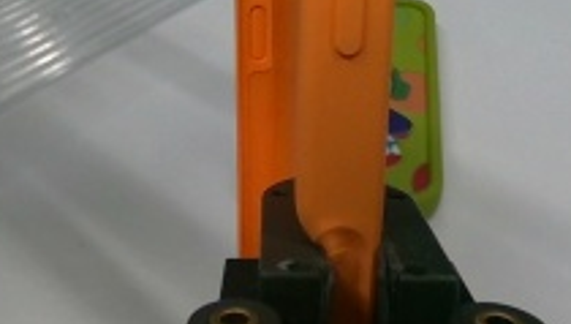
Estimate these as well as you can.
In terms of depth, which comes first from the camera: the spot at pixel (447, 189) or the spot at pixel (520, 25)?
The spot at pixel (447, 189)
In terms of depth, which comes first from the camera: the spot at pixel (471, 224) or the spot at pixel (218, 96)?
The spot at pixel (471, 224)
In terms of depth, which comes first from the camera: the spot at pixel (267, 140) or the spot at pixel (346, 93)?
The spot at pixel (346, 93)
